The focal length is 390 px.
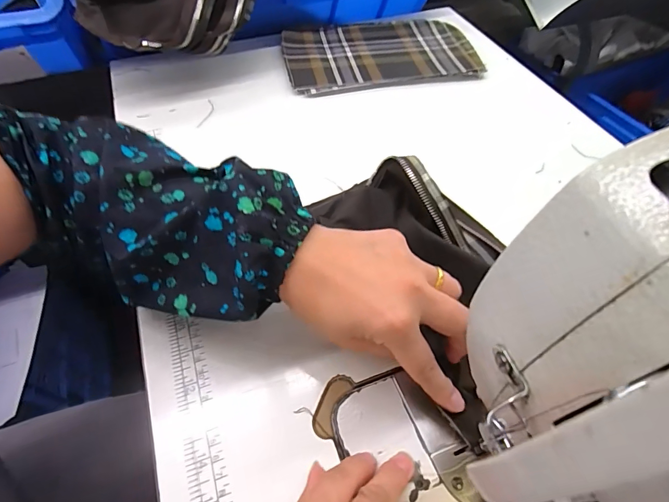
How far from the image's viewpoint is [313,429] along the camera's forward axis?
0.264 metres

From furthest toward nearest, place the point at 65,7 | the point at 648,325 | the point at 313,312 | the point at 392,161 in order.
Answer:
1. the point at 65,7
2. the point at 392,161
3. the point at 313,312
4. the point at 648,325

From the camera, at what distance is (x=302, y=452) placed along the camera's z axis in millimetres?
256

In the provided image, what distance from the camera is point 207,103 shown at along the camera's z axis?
1.549 feet

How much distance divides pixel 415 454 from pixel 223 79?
476mm

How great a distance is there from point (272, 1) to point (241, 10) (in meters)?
0.090

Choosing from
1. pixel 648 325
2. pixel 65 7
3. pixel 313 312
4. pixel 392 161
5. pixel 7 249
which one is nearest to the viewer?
pixel 648 325

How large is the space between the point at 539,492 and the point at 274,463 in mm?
180

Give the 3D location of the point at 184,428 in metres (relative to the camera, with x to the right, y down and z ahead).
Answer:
(-0.100, 0.118, 0.260)

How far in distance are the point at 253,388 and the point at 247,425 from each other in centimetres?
2.5

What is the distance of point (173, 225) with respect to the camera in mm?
243

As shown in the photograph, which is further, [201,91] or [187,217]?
[201,91]

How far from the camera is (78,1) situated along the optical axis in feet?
1.403

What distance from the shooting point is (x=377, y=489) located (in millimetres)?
214

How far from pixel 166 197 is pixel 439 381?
0.216 m

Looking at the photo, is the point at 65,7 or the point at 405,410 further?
the point at 65,7

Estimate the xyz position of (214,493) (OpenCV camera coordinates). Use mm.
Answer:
(-74, 150, 240)

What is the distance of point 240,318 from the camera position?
0.826 feet

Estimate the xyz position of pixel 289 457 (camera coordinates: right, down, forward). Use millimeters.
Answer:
(-29, 135, 254)

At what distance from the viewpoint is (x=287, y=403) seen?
0.273 m

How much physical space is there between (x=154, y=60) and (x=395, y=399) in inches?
20.53

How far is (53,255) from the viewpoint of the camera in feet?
2.374

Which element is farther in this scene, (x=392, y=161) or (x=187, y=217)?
(x=392, y=161)
